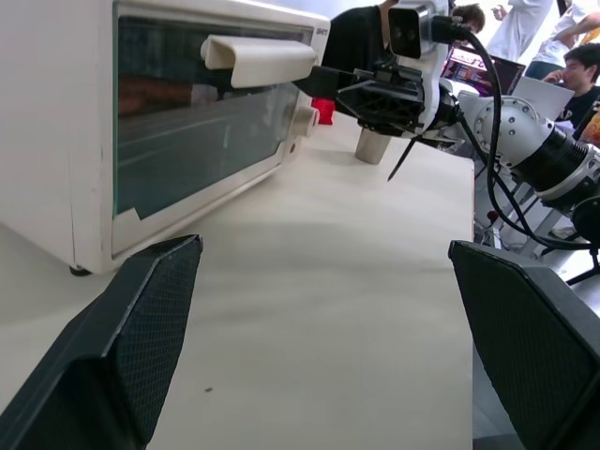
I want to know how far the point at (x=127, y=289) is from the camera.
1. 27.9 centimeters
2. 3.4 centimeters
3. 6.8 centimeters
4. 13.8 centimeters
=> 3
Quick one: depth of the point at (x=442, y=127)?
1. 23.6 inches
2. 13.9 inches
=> 2
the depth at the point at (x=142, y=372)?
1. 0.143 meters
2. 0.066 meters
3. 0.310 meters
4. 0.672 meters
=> 2
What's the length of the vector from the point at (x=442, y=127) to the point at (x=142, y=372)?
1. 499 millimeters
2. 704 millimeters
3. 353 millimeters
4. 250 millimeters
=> 3
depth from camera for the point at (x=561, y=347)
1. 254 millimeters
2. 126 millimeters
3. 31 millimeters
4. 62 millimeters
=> 4
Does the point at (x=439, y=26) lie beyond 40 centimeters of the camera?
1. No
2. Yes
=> 1
